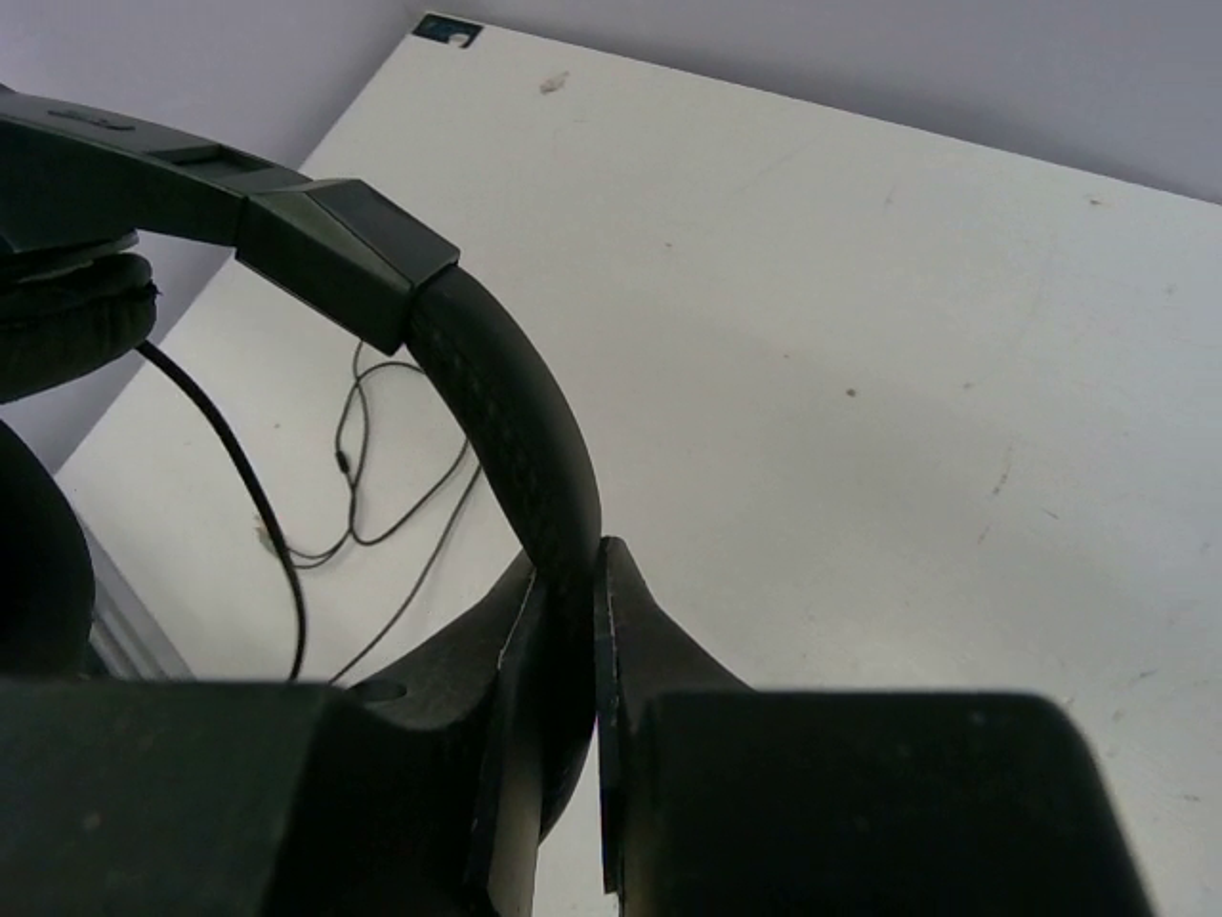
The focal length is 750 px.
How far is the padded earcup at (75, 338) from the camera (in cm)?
11.1
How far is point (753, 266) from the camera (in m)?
0.58
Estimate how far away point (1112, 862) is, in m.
0.03
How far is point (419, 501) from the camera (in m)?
0.62
